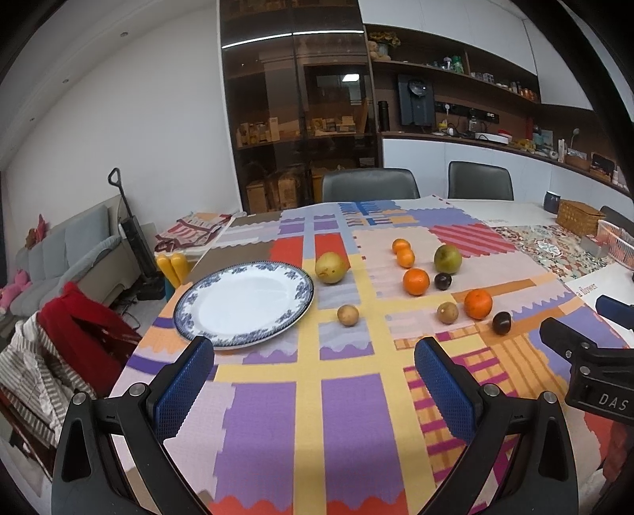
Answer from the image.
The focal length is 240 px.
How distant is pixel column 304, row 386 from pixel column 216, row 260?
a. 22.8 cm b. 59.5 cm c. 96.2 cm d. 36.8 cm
d
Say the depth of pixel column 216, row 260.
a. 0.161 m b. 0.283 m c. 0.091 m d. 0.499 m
d
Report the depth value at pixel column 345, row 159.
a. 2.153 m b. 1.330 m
b
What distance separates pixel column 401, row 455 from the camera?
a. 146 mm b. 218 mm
a
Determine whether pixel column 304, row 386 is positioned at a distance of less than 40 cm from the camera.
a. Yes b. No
a
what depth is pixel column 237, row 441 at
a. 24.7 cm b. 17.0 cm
b
